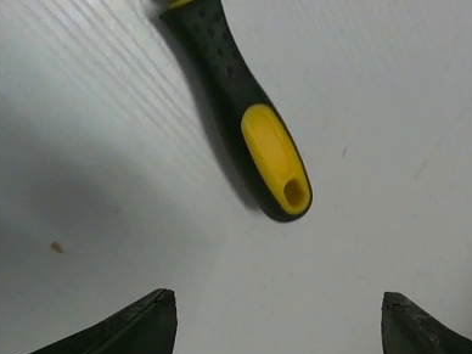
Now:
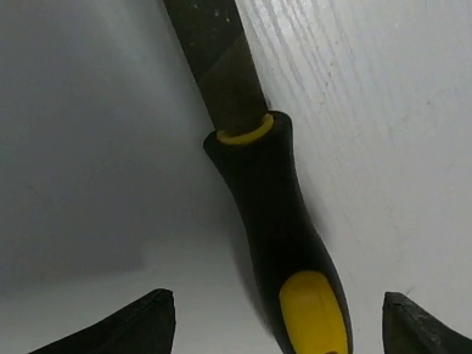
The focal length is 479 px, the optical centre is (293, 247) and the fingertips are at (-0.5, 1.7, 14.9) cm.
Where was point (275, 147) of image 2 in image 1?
[210, 5]
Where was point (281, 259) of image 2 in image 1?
[235, 98]
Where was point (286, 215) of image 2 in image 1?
[230, 61]
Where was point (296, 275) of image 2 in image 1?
[249, 108]
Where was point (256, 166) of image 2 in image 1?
[199, 20]
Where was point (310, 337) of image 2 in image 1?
[273, 163]
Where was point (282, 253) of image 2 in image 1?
[235, 92]
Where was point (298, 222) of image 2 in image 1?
[240, 67]
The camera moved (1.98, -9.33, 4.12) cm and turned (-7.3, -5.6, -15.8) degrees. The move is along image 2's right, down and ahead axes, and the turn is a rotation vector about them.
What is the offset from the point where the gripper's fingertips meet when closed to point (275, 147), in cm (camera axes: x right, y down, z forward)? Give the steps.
In image 1: (210, 5)
Lens distortion: small
Corrected for the turn = (210, 5) rotated by (7.3, 5.6, 15.8) degrees = (335, -83)
Disparity in y = -83 - 147 = -230 px
Pixels from centre = -83 - 247 = -330 px
Depth = (focal length * move down - pixels from centre * move ahead) / disparity = (479 * (-9.33) - (-330) * 4.12) / (-230) = (-4469.07 - (-1359.6)) / (-230) = -3109.47 / (-230) = 13.5 cm
Right of the camera = (x - centre x) * depth / focal length = (275 - 293) * 13.5 / 479 = -0.5 cm
Down from the camera = (y - centre y) * depth / focal length = (147 - 247) * 13.5 / 479 = -2.8 cm
Offset = (right, down, depth) - fingertips = (-0.5, -2.8, 13.5) - (-0.5, 1.7, 14.9) = (0.0, -4.5, -1.4) cm
Is that point where the fingertips would close? no
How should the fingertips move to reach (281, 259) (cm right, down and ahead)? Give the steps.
In image 1: (235, 98)
Lens distortion: small
Corrected for the turn = (235, 98) rotated by (7.3, 5.6, 15.8) degrees = (333, 25)
Disparity in y = 25 - 259 = -234 px
Pixels from centre = 25 - 247 = -222 px
Depth = (focal length * move down - pixels from centre * move ahead) / disparity = (479 * (-9.33) - (-222) * 4.12) / (-234) = (-4469.07 - (-914.64)) / (-234) = -3554.43 / (-234) = 15.2 cm
Right of the camera = (x - centre x) * depth / focal length = (281 - 293) * 15.2 / 479 = -0.4 cm
Down from the camera = (y - centre y) * depth / focal length = (259 - 247) * 15.2 / 479 = 0.4 cm
Offset = (right, down, depth) - fingertips = (-0.4, 0.4, 15.2) - (-0.5, 1.7, 14.9) = (0.1, -1.3, 0.3) cm
Is that point where the fingertips would close? maybe
